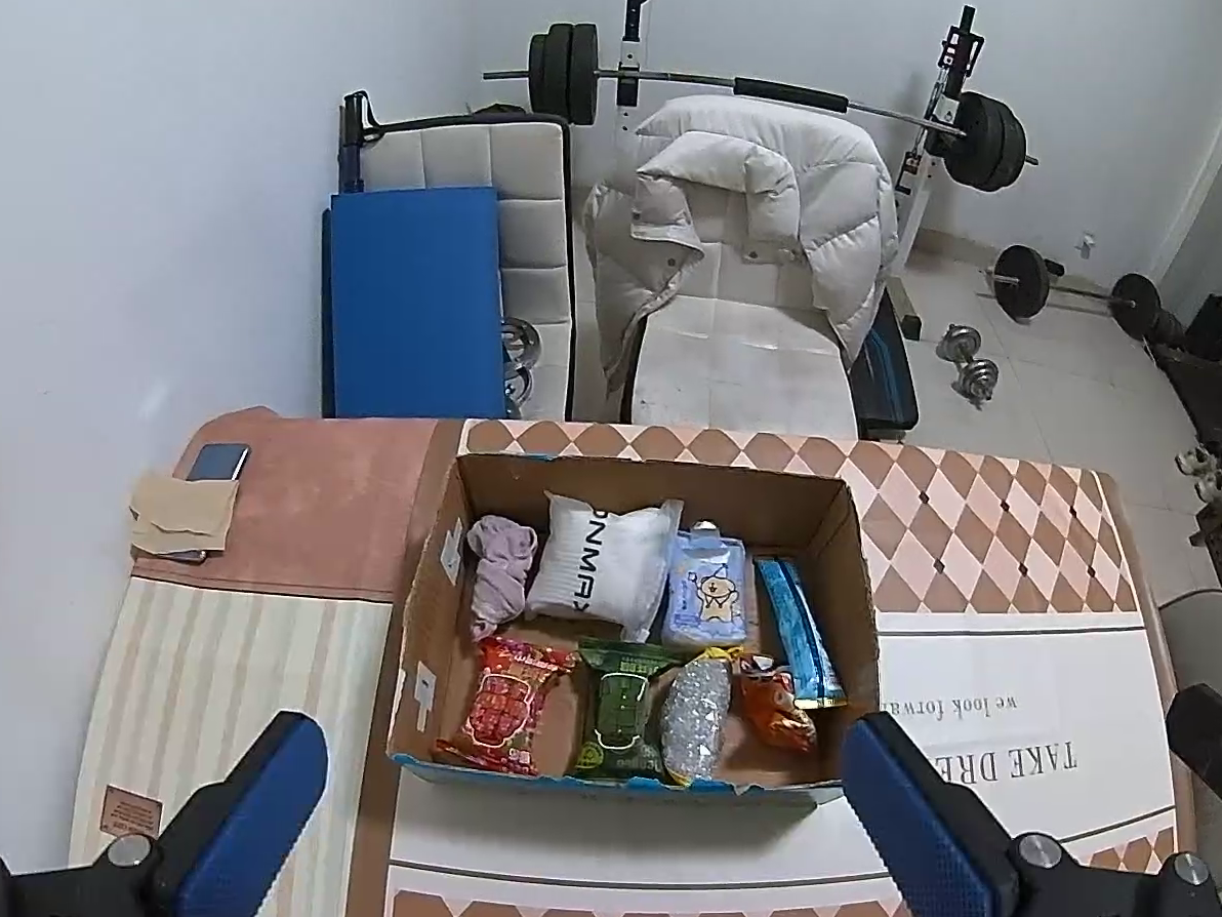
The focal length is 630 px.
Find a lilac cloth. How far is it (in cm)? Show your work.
Location: (504, 546)
Opposite edges: (501, 517), (506, 622)
Size in the image = √((506 - 501)² + (622 - 517)²) = 105 px
True size ≈ 9.2 cm
Depth = focal length · true size / size in the image = 630 · 9.2 / 105 = 55.2 cm
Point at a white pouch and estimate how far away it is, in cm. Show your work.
Location: (602, 560)
Opposite edges: (543, 548), (667, 573)
Size in the image = √((667 - 543)² + (573 - 548)²) = 126 px
True size ≈ 10.4 cm
Depth = focal length · true size / size in the image = 630 · 10.4 / 126 = 52.0 cm
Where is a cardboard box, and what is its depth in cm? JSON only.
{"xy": [801, 518], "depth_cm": 53.4}
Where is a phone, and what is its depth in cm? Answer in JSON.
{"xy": [219, 459], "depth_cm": 63.8}
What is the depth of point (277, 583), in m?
0.563
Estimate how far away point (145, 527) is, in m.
0.562
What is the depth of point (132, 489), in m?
0.558
